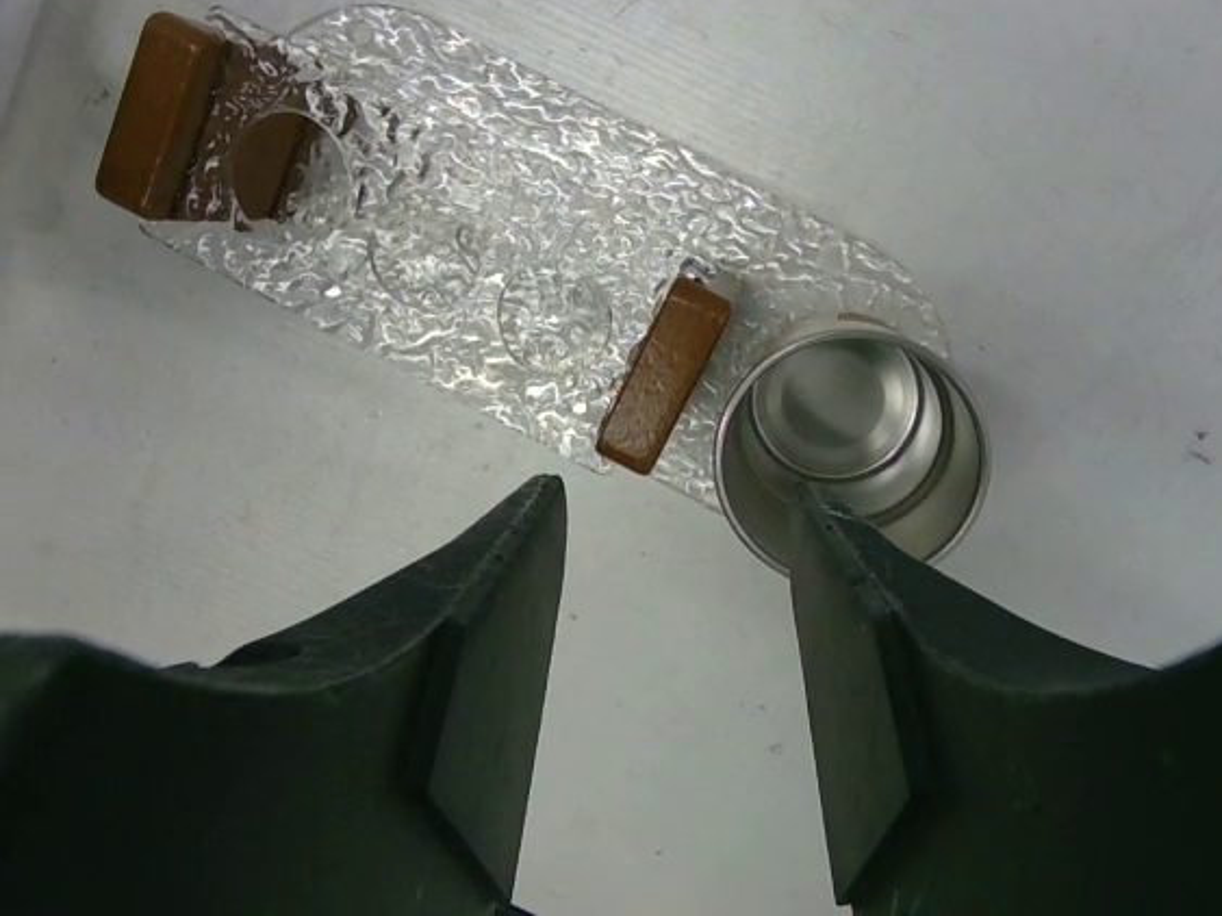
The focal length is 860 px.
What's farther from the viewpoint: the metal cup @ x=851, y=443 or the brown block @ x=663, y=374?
It's the metal cup.
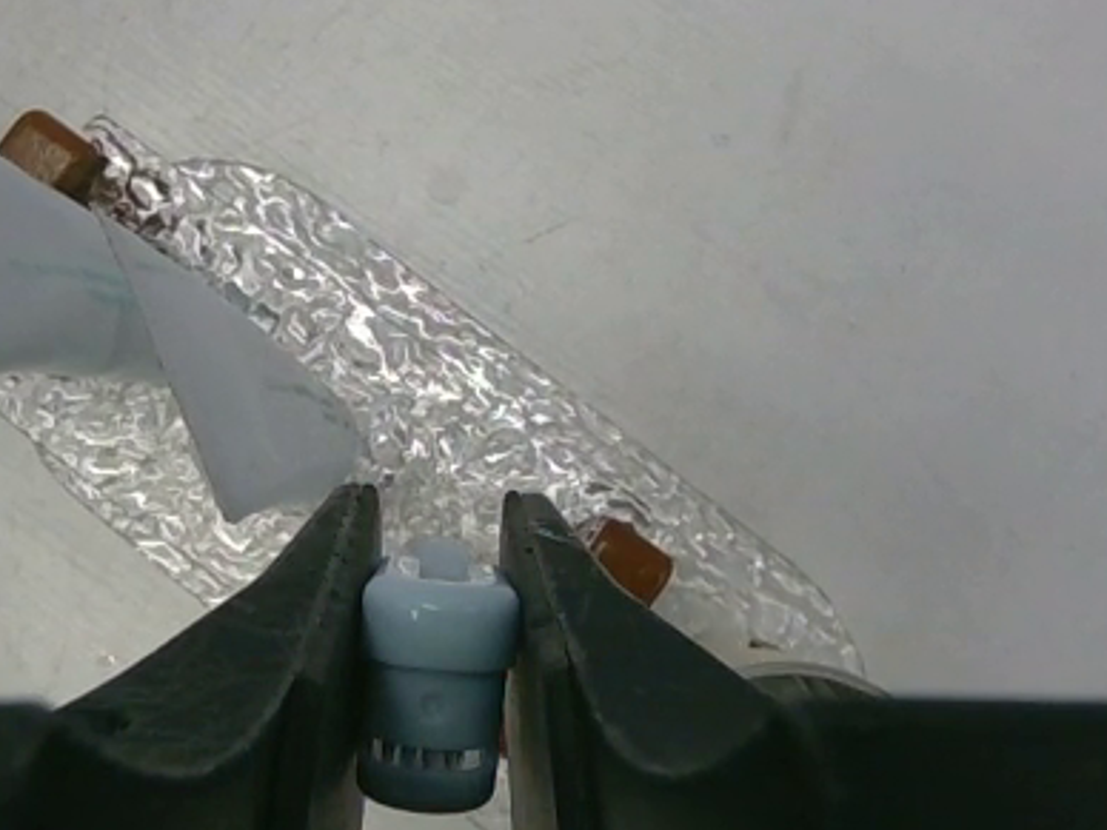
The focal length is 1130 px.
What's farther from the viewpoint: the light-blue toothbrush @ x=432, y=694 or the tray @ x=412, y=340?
It's the tray.
